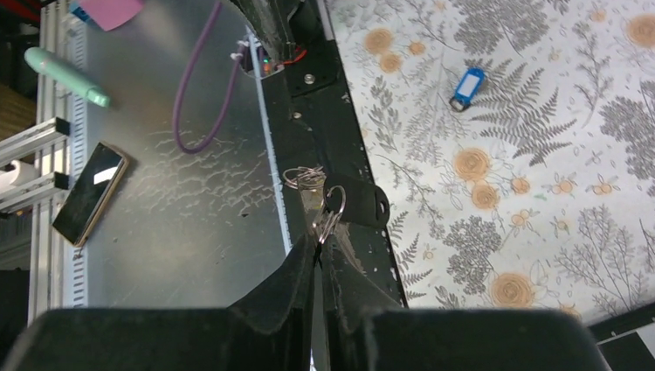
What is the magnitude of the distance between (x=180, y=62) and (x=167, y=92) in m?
0.055

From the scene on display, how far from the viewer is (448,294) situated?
0.415 m

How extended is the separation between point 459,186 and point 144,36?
1.972 feet

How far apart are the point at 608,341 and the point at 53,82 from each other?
37.17 inches

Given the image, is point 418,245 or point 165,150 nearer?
point 418,245

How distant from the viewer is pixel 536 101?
44.0cm

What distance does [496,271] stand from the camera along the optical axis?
1.334ft

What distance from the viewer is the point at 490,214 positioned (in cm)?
42.3

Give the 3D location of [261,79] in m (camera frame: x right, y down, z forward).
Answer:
(-0.099, -0.159, 0.567)

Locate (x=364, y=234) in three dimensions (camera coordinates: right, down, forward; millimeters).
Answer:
(45, 60, 459)

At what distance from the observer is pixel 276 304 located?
77mm

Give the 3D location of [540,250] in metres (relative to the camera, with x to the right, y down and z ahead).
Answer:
(0.224, 0.069, 0.399)

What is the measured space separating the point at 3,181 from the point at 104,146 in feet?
0.852

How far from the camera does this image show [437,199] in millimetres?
446

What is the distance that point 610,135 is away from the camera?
0.407m

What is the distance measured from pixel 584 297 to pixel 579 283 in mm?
15

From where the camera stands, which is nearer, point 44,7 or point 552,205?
point 552,205

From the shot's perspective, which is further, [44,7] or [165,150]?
[44,7]

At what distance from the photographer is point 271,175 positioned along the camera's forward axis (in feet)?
1.701

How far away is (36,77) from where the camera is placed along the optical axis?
204.8 cm

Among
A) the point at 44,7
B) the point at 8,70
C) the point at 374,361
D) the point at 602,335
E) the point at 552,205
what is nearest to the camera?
the point at 374,361

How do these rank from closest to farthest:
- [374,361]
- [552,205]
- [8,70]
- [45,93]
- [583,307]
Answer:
[374,361] < [583,307] < [552,205] < [45,93] < [8,70]

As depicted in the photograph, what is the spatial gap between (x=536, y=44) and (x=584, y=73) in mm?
64
